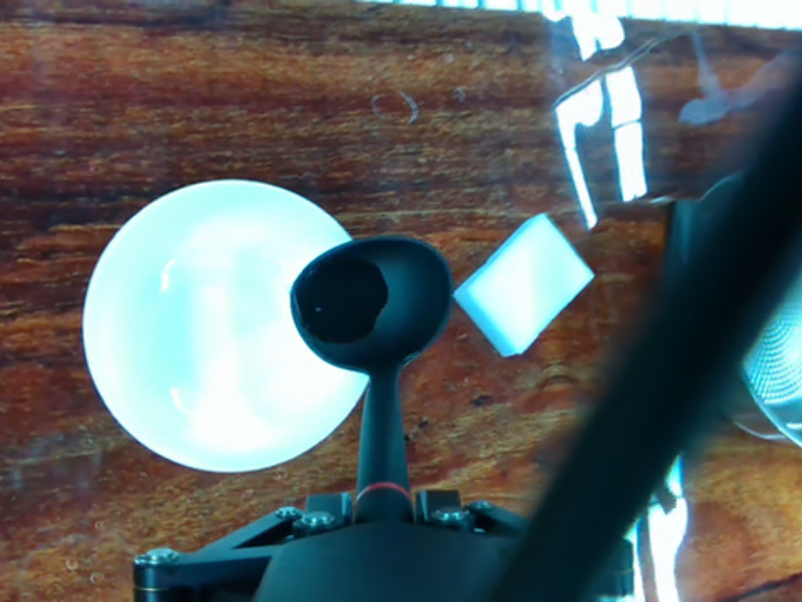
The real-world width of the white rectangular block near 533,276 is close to 0.073 m.
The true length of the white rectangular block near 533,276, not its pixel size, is 0.106 m.
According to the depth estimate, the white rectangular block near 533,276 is 0.618 m from the camera.
